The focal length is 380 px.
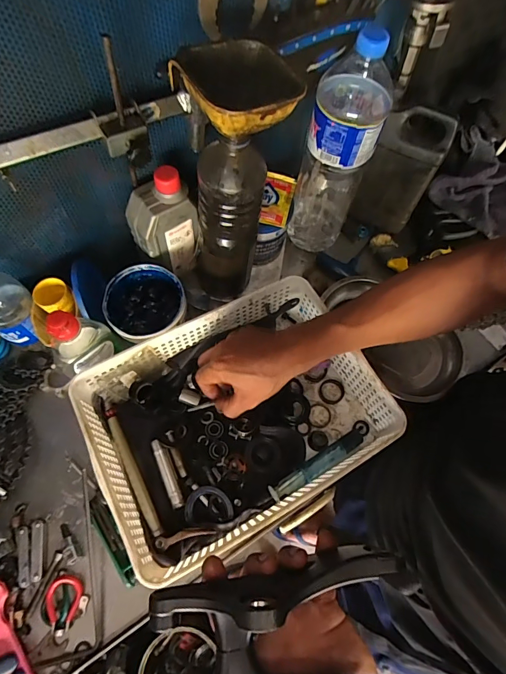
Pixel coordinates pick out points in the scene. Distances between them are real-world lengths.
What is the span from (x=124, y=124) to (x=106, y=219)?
15.9 centimetres

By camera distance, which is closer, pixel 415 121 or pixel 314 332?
pixel 314 332

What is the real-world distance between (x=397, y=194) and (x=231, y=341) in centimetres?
37.1

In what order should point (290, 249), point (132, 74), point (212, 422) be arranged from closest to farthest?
point (132, 74), point (212, 422), point (290, 249)

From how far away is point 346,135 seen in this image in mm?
430

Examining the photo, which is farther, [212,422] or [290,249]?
[290,249]

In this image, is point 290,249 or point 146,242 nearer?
point 146,242

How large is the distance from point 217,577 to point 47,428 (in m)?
0.34

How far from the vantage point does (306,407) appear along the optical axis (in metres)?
0.52

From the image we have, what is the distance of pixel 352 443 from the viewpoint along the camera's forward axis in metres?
0.49

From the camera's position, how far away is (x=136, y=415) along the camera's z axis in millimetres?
494

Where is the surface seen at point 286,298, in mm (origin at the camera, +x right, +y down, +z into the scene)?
(48, -55, 545)

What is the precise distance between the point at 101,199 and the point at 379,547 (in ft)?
1.78

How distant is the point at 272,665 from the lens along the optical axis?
27.9cm

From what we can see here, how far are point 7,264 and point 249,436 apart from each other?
0.37 meters

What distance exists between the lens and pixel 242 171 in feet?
1.27

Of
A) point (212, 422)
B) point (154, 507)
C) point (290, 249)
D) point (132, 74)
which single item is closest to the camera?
point (132, 74)

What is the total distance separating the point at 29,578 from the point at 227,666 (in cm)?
28.3

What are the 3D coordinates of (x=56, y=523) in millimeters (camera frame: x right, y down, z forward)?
(-235, 223, 454)

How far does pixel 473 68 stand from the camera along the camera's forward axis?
61.0 centimetres

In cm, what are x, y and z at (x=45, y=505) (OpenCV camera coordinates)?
(-25.5, 20.7, 46.7)

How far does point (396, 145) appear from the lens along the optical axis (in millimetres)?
548

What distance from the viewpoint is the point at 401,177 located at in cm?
57.2
